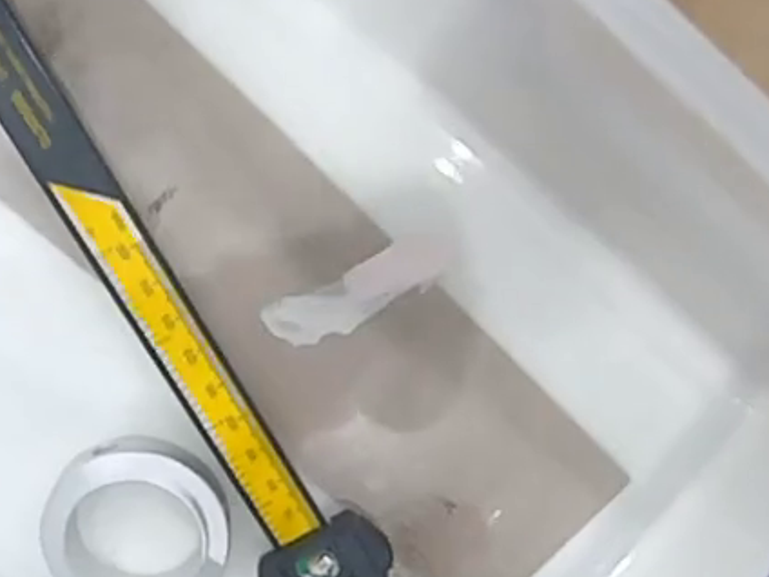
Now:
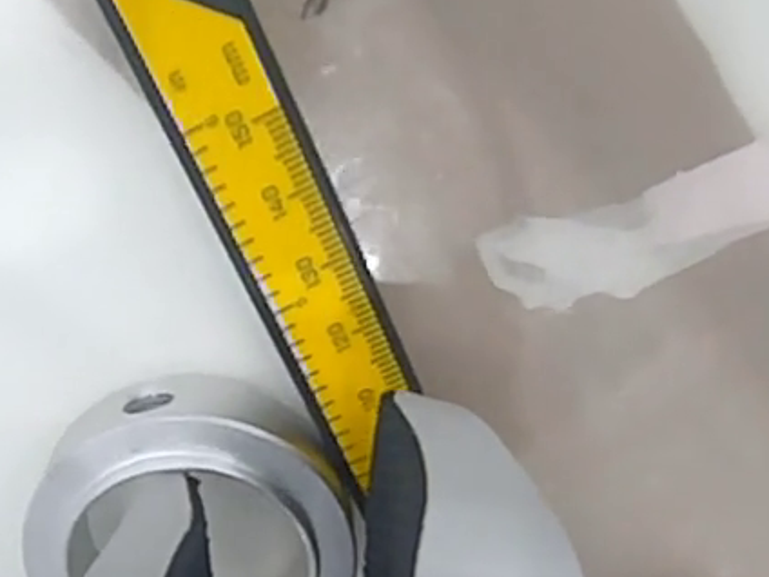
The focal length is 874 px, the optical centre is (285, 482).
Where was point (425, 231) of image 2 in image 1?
[232, 313]
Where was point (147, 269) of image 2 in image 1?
[87, 349]
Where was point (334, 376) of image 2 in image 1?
[192, 392]
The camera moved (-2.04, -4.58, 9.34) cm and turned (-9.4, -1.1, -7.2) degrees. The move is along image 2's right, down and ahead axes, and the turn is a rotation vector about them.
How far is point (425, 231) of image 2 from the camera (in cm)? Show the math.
In image 1: (232, 313)
Lens distortion: small
Corrected for the turn = (232, 313) rotated by (9.4, 1.1, 7.2) degrees = (279, 154)
Parallax in x = 279 - 425 = -146 px
Pixels from centre = 279 - 285 = -6 px
Depth = (focal length * move right - pixels from centre * move ahead) / parallax = (874 * (-2.04) - (-6) * 9.34) / (-146) = (-1782.96 - (-56.04)) / (-146) = -1726.92 / (-146) = 11.8 cm
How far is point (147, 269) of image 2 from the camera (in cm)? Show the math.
In image 1: (87, 349)
Lens distortion: small
Corrected for the turn = (87, 349) rotated by (9.4, 1.1, 7.2) degrees = (125, 174)
Parallax in y = 174 - 269 = -95 px
Pixels from centre = 174 - 482 = -308 px
Depth = (focal length * move down - pixels from centre * move ahead) / parallax = (874 * (-4.58) - (-308) * 9.34) / (-95) = (-4002.92 - (-2876.72)) / (-95) = -1126.2 / (-95) = 11.9 cm
